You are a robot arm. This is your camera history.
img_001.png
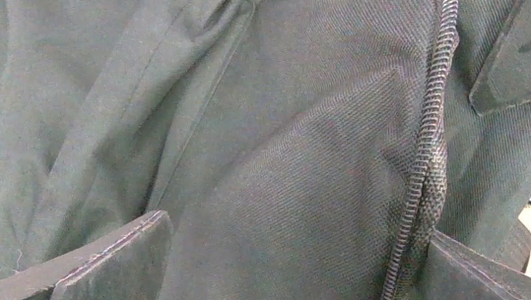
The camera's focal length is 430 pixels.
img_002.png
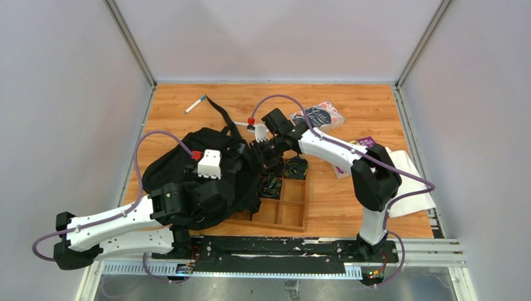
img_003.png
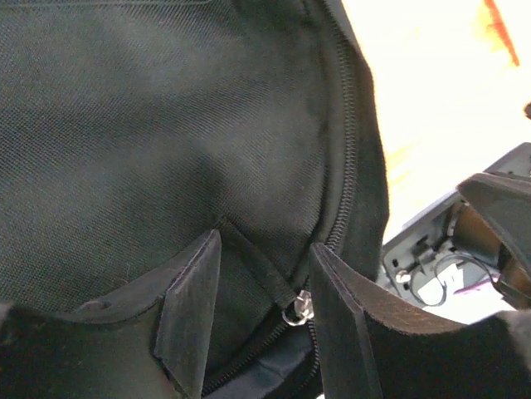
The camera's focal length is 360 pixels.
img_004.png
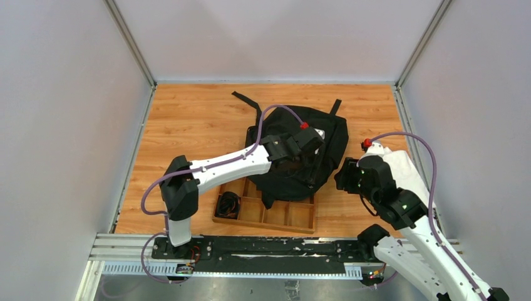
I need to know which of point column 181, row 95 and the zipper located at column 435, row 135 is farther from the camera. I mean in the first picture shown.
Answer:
point column 181, row 95
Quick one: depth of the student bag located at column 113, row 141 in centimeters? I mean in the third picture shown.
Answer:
about 13.8cm
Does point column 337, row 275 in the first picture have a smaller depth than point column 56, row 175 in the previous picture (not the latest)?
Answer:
no
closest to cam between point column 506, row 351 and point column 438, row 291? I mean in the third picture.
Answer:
point column 506, row 351
